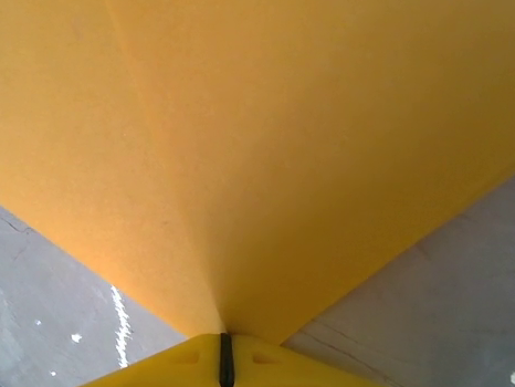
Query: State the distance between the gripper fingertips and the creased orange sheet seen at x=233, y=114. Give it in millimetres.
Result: 55 millimetres
